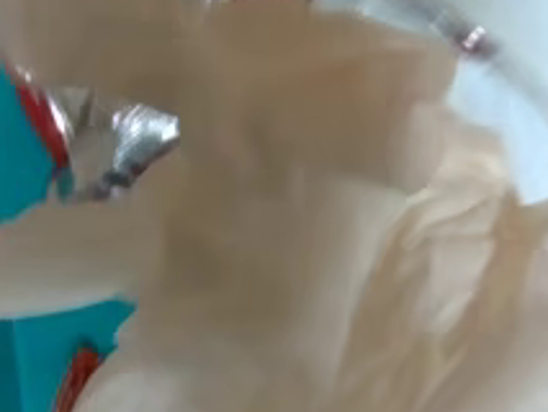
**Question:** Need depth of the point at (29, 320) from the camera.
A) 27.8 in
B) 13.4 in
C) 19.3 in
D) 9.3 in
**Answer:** D

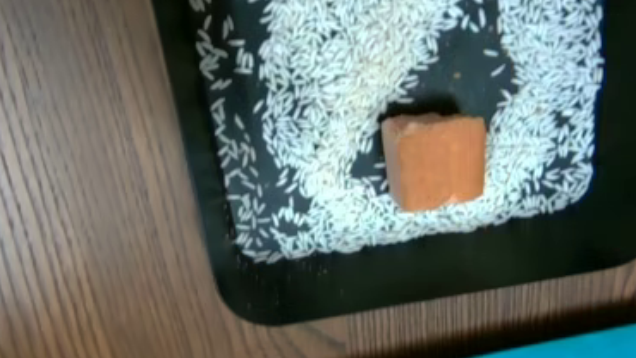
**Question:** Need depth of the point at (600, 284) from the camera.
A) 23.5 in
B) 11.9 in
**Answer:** B

